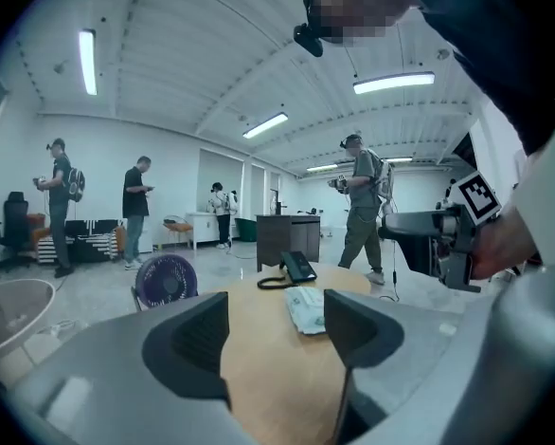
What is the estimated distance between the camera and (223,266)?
195.6 centimetres

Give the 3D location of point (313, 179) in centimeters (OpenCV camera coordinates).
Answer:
(136.2, -163.4, 526.8)

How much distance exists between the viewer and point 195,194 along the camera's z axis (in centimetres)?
315.8

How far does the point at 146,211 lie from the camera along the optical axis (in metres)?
1.652

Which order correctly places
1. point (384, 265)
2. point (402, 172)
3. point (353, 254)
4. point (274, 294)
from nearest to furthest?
point (274, 294) → point (353, 254) → point (384, 265) → point (402, 172)

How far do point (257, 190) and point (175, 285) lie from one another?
15.538ft

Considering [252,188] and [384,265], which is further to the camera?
[252,188]

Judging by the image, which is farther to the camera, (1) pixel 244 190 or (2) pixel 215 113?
(1) pixel 244 190

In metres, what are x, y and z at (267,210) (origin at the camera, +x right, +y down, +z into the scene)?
(-0.368, -0.458, 5.275)

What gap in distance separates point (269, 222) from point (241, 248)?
1935 mm

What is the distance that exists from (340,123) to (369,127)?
2.827ft

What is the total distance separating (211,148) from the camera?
3408 millimetres

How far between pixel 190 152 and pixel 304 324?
3.964 metres

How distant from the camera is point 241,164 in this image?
4.306 meters

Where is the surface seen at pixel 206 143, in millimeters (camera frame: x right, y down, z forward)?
(-1861, -2087, 3270)

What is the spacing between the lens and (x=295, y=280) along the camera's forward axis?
56.6cm

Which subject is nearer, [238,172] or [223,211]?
[223,211]

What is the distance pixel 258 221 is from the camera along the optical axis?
1.564 m

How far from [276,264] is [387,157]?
15.633 ft

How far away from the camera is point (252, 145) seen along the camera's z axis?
3.991m

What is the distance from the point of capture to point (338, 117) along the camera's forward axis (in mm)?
2499

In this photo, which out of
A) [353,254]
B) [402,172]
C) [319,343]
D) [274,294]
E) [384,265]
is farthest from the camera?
[402,172]

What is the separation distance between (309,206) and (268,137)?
2924mm
